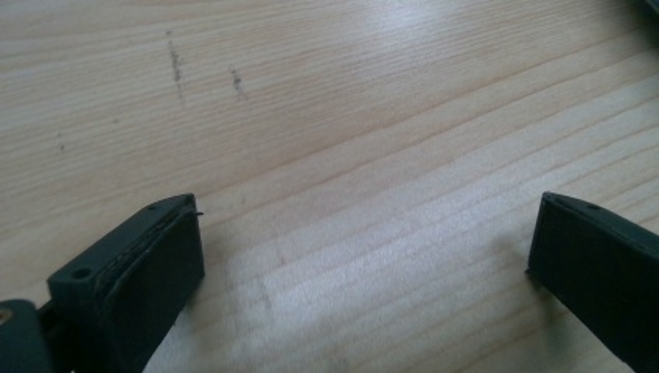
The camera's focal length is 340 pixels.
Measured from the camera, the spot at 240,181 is 11 cm away.
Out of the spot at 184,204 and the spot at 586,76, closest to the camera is the spot at 184,204.
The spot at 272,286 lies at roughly 9 cm from the camera.
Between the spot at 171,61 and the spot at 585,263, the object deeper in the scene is the spot at 171,61.
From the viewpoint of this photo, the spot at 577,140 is 11 cm away.
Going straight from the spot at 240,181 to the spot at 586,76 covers 13 cm.
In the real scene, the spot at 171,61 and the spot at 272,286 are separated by 10 cm, point to point.
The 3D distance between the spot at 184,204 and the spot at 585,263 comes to 9 cm.
